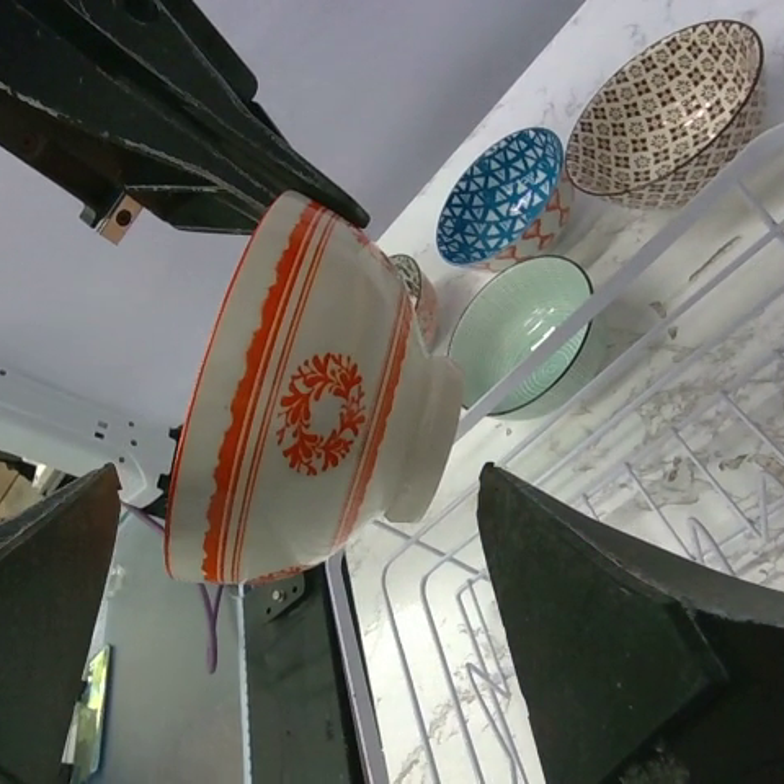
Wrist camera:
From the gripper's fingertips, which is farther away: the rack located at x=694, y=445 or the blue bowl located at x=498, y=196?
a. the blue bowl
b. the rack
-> a.
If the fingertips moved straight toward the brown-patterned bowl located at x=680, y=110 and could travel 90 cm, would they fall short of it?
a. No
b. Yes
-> a.
